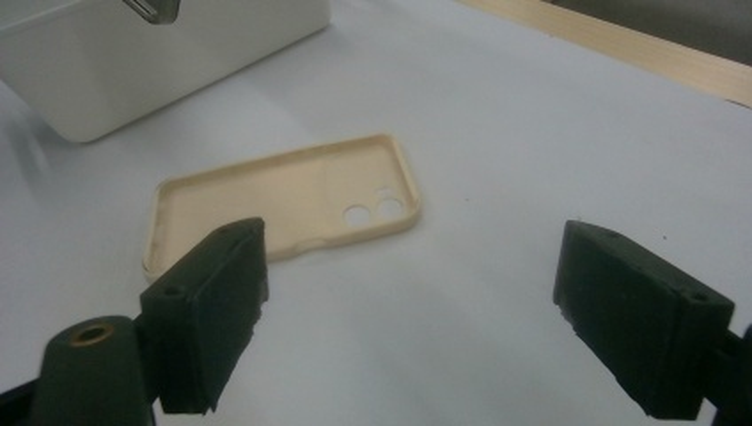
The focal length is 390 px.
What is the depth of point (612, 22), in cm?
158.9
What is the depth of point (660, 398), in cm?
6.6
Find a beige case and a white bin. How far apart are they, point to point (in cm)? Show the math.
Beige case: at (330, 192), depth ≈ 25.4 cm
White bin: at (98, 66), depth ≈ 27.7 cm
Difference in the image plane ≈ 19.5 cm
Depth difference = 27.7 - 25.4 = 2.3 cm
Straight-line distance = sqrt(difference in the image plane^2 + depth difference^2) = sqrt(19.5^2 + 2.3^2) = 19.6 cm
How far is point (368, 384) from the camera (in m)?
0.181
